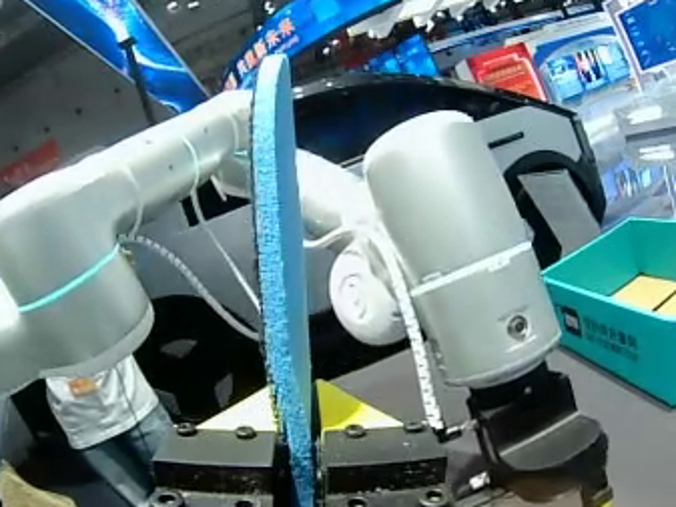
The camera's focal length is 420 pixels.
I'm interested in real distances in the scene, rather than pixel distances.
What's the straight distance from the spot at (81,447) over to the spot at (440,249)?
Around 1524 millimeters.
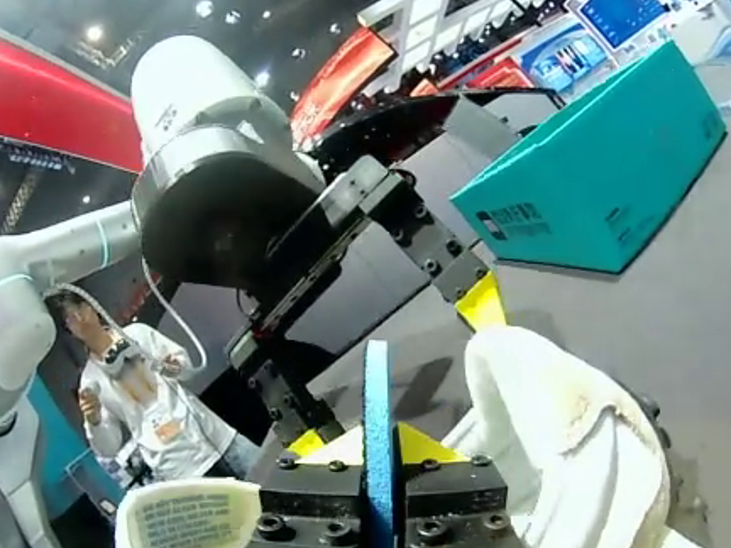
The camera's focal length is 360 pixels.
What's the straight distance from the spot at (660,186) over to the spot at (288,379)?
Around 371 millimeters.
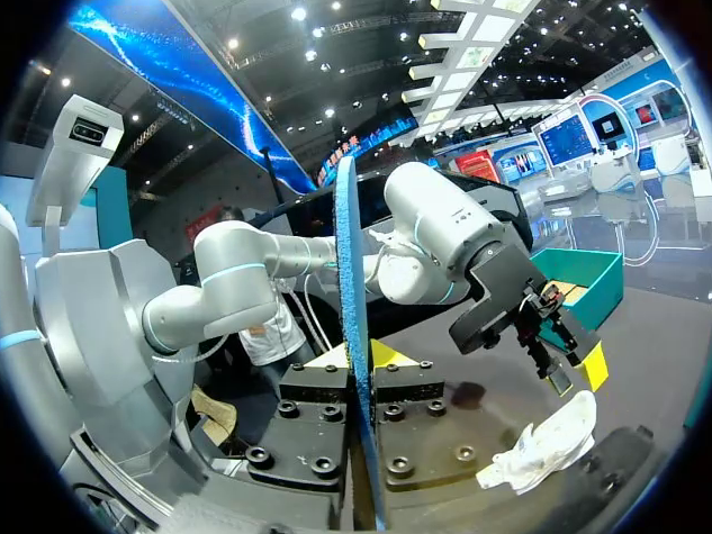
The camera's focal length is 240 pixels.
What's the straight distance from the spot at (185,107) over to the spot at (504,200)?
Around 6388 millimeters.
